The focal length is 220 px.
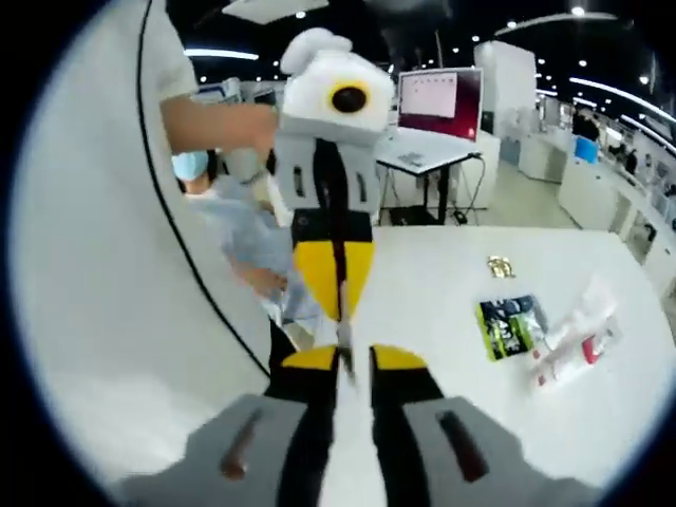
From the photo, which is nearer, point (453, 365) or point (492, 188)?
point (453, 365)

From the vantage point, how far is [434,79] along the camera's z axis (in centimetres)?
51.8

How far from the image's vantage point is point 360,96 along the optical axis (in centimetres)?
11.2

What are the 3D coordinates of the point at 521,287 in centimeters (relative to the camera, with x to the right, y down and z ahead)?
(36.2, 8.5, 36.5)

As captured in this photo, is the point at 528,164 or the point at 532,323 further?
the point at 528,164

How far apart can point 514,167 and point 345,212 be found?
4.680 meters

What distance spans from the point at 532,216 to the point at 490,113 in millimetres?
2762

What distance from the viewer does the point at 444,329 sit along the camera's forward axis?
1.097 feet

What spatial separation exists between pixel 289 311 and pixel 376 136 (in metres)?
0.785

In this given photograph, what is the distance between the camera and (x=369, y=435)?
216 millimetres

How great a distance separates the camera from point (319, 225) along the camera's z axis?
135 millimetres

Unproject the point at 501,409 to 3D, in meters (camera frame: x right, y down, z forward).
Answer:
(0.220, 0.237, 0.201)

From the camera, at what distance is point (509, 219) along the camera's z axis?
1.926m

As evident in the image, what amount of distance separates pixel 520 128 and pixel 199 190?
4.557 metres

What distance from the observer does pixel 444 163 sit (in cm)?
46.6

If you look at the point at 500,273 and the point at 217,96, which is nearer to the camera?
the point at 500,273

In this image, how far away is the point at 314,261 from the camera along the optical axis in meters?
0.130
